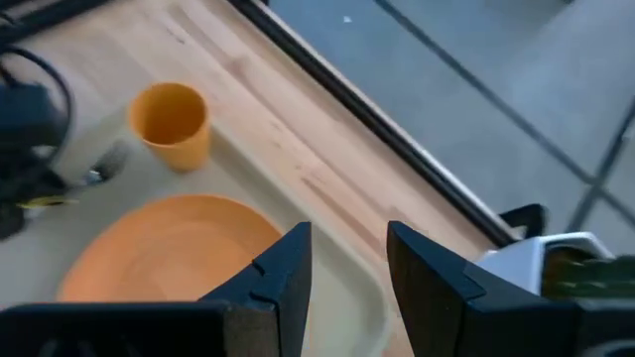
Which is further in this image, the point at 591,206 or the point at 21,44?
the point at 591,206

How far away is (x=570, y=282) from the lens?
1.018 feet

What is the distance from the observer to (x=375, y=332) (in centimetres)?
39.8

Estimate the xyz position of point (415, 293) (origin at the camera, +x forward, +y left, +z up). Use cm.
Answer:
(8.2, -2.4, -2.9)

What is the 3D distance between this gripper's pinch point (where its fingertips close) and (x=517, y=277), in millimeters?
306

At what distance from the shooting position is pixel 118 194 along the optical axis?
15.65 inches

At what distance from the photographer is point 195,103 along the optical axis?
1.191ft

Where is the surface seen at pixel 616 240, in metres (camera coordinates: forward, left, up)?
(1.518, -1.398, -0.290)

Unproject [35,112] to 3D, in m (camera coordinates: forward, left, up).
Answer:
(0.291, 0.263, 0.061)

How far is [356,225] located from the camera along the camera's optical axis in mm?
455

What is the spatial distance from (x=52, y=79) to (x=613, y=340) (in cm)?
58.6

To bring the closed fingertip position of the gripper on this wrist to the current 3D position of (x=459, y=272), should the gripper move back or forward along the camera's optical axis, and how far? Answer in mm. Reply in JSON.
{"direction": "back", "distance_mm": 40}

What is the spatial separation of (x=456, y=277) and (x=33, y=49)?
60.6 cm

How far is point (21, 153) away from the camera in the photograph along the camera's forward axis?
1.039 ft

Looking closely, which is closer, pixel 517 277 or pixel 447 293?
pixel 447 293

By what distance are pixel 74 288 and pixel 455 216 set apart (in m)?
0.497

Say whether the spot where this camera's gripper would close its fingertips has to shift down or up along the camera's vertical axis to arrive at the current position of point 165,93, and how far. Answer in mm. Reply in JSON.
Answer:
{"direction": "up", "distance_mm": 114}

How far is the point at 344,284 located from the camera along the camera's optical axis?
420mm

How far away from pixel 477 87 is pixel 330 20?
2.788 feet

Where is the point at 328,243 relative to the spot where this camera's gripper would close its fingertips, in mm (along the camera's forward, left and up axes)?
(325, 2, -67)

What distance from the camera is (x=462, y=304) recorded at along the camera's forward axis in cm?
6.0

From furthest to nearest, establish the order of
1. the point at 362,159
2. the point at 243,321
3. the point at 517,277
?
the point at 362,159 > the point at 517,277 > the point at 243,321

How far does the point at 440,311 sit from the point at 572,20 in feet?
8.986

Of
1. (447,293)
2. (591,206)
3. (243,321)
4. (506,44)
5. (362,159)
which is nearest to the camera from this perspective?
(243,321)

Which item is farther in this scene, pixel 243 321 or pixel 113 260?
pixel 113 260

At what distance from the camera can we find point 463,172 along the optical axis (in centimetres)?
149.0
